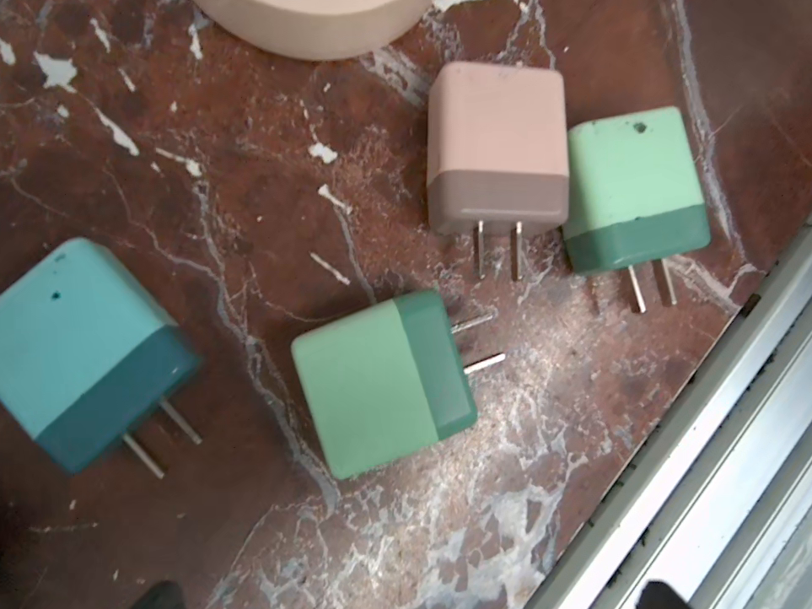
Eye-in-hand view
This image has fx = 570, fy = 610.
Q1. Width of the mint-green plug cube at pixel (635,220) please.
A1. 1.7 inches

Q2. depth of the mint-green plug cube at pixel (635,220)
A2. 7.1 inches

